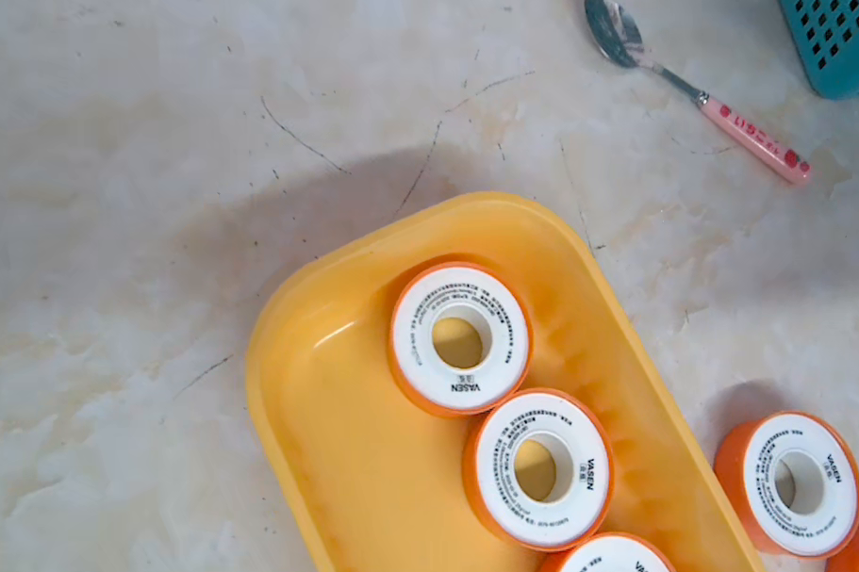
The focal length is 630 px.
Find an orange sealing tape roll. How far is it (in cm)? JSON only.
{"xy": [458, 338], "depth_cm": 32.5}
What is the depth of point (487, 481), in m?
0.290
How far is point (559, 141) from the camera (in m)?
0.373
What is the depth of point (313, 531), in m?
0.234
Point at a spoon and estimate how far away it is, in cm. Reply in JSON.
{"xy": [609, 20], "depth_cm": 38.7}
